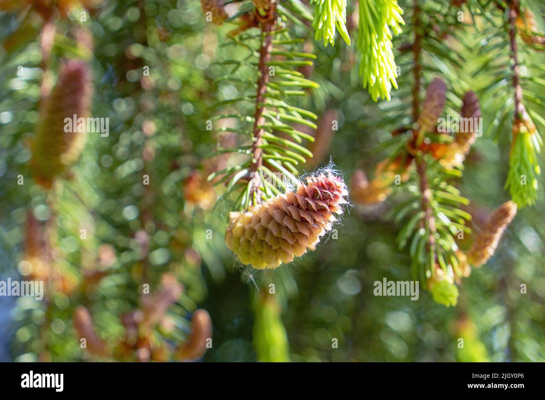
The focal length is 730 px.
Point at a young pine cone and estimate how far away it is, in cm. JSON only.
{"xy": [54, 124], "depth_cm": 33.4}
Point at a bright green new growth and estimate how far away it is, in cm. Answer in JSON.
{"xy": [524, 169], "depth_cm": 28.5}
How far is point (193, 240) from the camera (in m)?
0.406
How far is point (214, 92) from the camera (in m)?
0.412
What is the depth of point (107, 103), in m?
0.413
